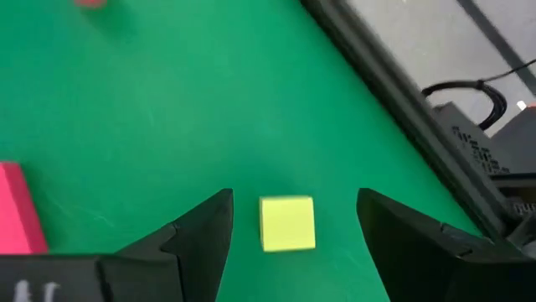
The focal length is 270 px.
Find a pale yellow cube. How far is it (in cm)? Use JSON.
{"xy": [287, 213], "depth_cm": 15.5}
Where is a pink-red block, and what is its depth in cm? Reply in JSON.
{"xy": [21, 233], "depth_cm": 15.8}
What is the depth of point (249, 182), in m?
0.185
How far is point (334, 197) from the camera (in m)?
0.188
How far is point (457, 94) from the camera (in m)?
1.063
